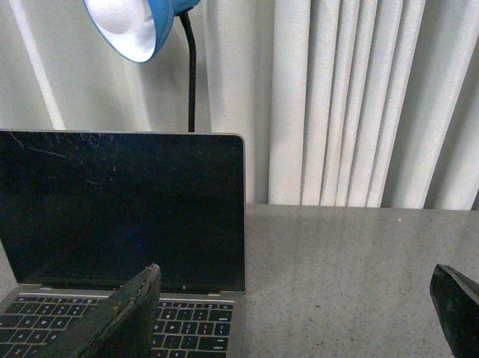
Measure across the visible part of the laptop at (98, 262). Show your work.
Real size ≈ 30.4 cm
Opposite edges: (10, 262), (244, 262)
Apparent size = 244 − 10 = 234 px
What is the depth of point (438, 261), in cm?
49.8
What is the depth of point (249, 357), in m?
0.356
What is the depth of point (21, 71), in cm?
55.0
